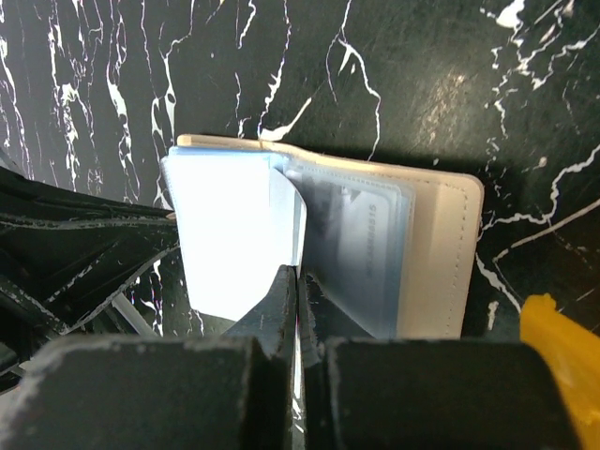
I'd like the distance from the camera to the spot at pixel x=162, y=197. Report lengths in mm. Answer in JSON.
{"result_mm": 238}
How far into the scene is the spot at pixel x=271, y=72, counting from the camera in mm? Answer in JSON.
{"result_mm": 153}
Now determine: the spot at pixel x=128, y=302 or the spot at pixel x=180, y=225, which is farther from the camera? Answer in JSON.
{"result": "spot at pixel x=128, y=302"}
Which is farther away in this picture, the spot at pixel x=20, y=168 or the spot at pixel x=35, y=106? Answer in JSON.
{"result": "spot at pixel x=20, y=168"}
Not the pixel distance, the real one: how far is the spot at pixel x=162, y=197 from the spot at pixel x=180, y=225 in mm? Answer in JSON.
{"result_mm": 59}
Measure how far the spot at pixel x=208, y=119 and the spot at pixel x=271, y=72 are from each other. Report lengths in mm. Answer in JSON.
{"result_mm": 50}
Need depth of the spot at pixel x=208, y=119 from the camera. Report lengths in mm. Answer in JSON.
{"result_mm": 187}
